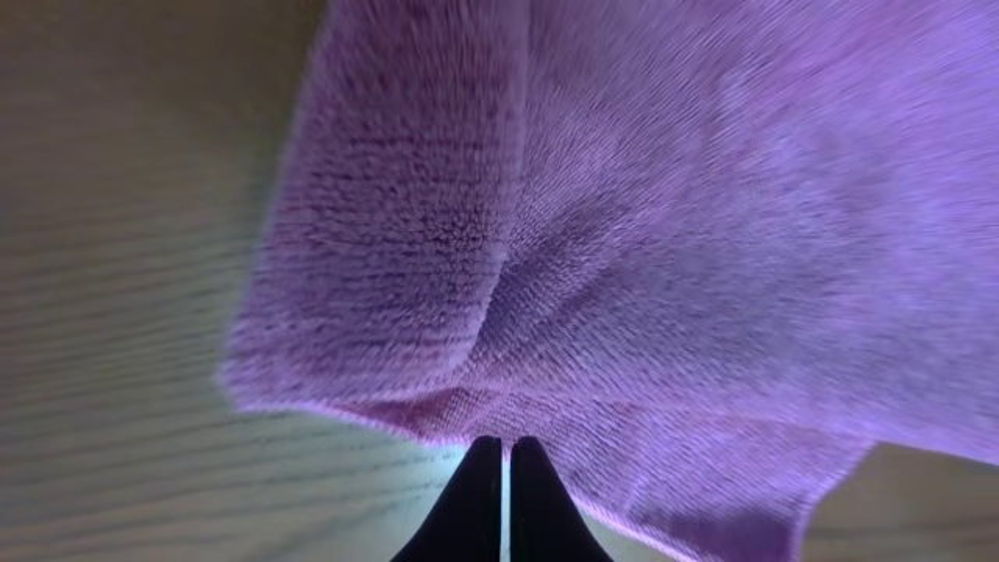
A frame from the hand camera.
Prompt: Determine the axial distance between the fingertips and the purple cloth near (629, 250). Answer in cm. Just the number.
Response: 5.3

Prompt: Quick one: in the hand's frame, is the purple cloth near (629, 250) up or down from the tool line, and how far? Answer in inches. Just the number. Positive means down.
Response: -0.8

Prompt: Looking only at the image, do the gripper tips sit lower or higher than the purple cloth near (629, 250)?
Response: lower

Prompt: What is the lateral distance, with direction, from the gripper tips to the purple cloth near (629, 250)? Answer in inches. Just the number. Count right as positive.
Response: 1.3

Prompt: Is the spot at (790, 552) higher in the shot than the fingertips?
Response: no

